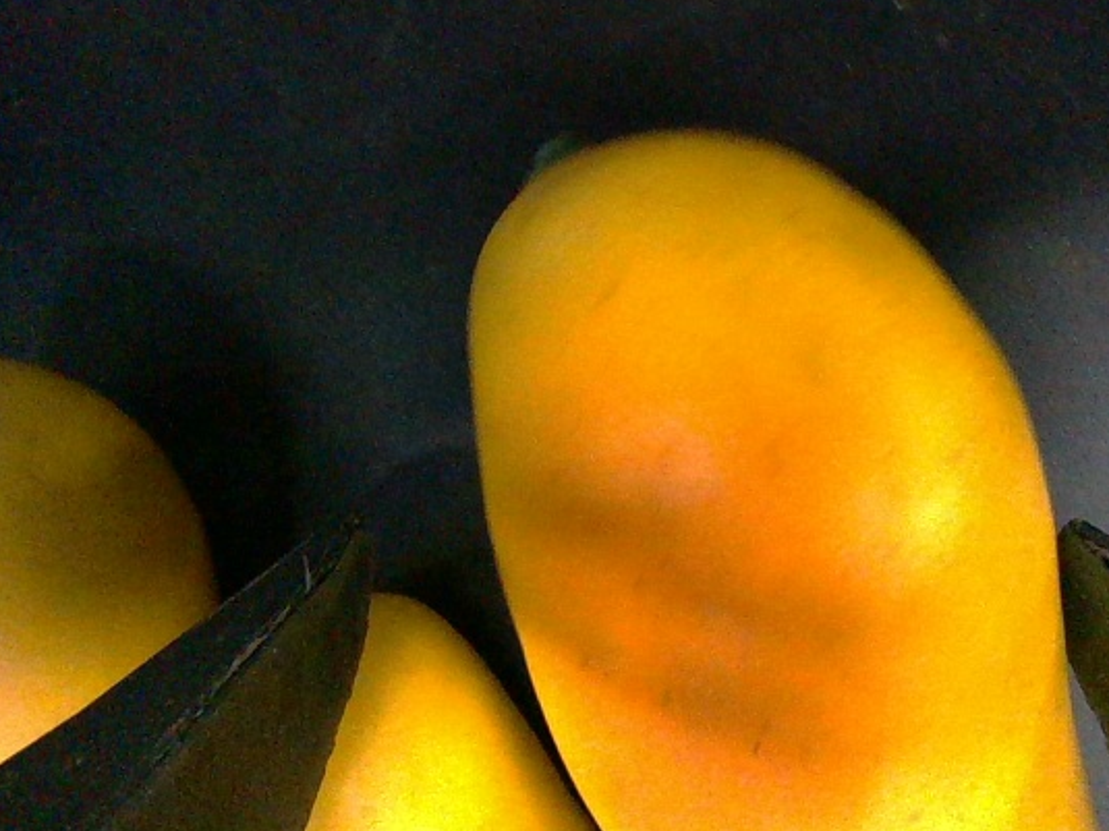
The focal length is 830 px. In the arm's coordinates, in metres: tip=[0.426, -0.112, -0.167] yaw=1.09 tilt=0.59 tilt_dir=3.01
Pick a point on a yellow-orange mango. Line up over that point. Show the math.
Yellow-orange mango: at (768, 519)
Where the gripper would land: (708, 545)
Offset right in the image ≈ 0.010 m
Offset up in the image ≈ 0.007 m
Image right, in the arm's axes = (cos(yaw), sin(yaw)) = (cos(1.09), sin(1.09)) = (0.462, 0.887)
Image up, in the arm's axes = (-sin(yaw), cos(yaw)) = (-0.887, 0.462)
Move = offset right × image right + offset up × image up = 0.010 × (0.462, 0.887) + 0.007 × (-0.887, 0.462) = (-0.002, 0.012) m
Target = tip + move = (0.426, -0.112) + (-0.002, 0.012) = (0.424, -0.100) m
Distance to move = √((-0.002)² + 0.012²) = 0.012 m
Lined up already (within 0.02 m)? 0.012 < 0.02, so yes
